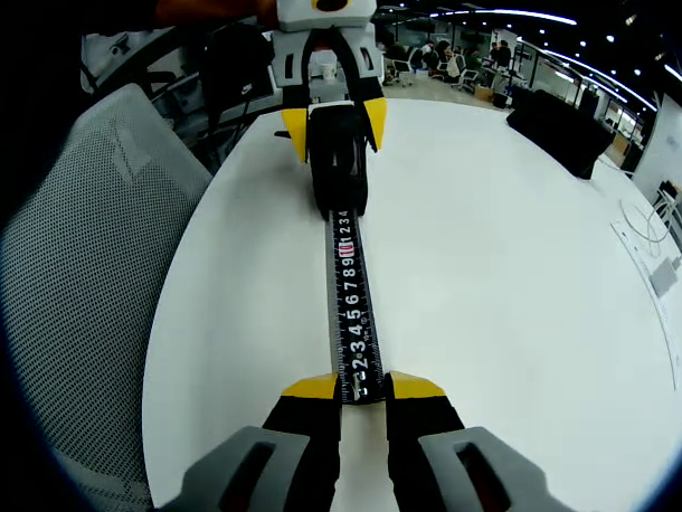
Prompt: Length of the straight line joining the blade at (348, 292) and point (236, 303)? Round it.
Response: Around 8 centimetres, point to point.

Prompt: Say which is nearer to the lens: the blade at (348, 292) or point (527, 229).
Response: It looks like the blade at (348, 292) is nearer.

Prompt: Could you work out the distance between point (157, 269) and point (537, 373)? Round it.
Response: Looks like 35 centimetres.

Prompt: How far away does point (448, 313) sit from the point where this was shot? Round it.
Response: Roughly 14 centimetres from the viewpoint.

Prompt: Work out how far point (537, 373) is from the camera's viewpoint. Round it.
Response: Somewhere near 10 centimetres.

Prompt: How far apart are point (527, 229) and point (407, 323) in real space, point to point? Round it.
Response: Estimated: 16 centimetres.

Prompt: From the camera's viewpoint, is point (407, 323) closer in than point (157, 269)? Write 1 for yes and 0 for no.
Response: 1

